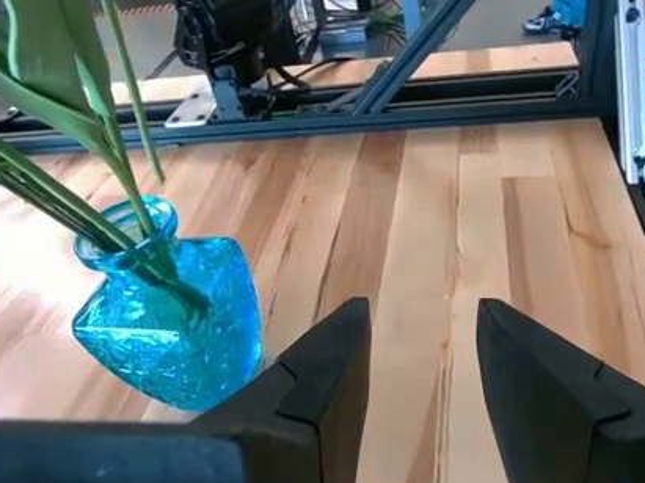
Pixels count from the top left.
### In this picture, how far from the camera is point (451, 256), in mm?
About 359 millimeters.

### Point (557, 399) is how far from the camera, in mm?
About 65 millimeters.

### How far is point (256, 152) located from point (451, 256), in mm?
About 254 millimeters.

### How far does the blue vase seen at (173, 326) lie from the point of view of this shot, in mm?
About 240 millimeters.

### Between point (374, 355) and point (550, 83), what's closest to the camera?
Point (374, 355).

